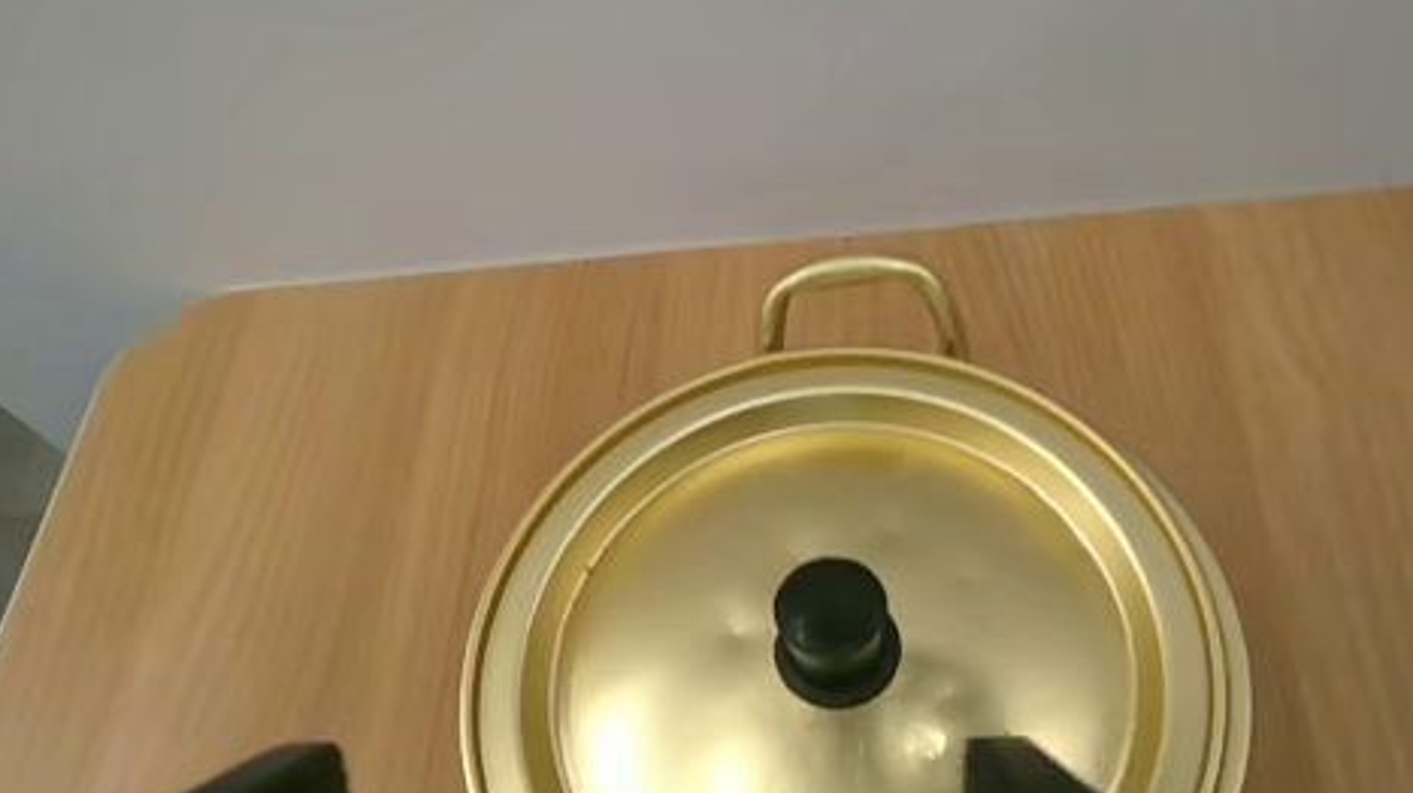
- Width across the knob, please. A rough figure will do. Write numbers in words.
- One inch
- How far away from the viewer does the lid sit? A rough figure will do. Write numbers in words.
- Ten inches
